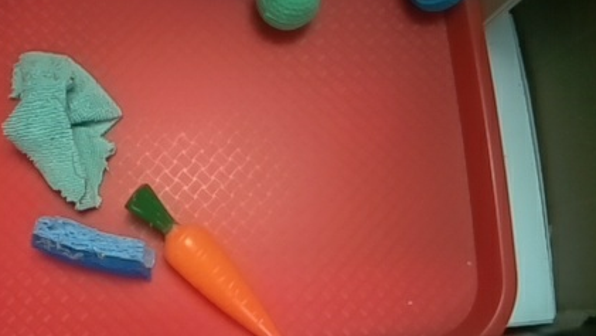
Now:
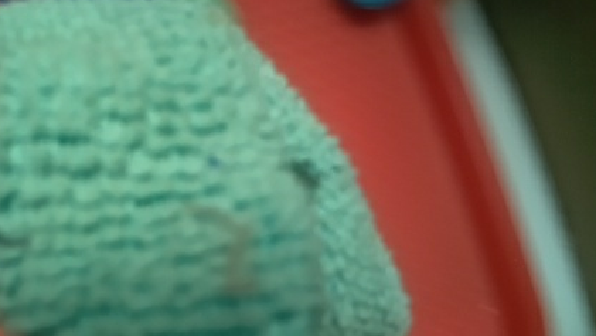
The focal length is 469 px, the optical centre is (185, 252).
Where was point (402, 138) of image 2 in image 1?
[428, 112]
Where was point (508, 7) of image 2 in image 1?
[536, 32]
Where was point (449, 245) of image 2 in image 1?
[445, 202]
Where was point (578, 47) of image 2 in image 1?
[580, 70]
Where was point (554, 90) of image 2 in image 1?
[557, 102]
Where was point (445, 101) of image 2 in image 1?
[467, 91]
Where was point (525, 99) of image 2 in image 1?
[536, 108]
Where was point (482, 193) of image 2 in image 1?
[478, 165]
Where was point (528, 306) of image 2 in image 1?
[495, 260]
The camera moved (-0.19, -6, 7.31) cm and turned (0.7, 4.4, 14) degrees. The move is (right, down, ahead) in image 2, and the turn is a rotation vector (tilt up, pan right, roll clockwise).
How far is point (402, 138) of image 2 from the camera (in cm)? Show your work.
Match in image 1: (428, 112)
Lens distortion: too large to triangulate
Estimated depth ≈ 22.8 cm
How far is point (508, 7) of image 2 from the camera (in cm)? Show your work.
Match in image 1: (536, 32)
Lens distortion: too large to triangulate
Estimated depth ≈ 22.1 cm
